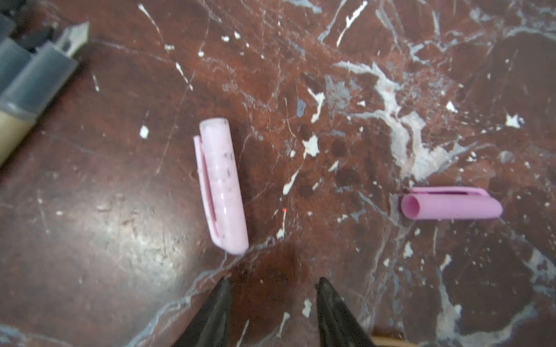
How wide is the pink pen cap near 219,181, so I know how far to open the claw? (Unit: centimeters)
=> 1.9 centimeters
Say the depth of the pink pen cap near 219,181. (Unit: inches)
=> 3.6 inches
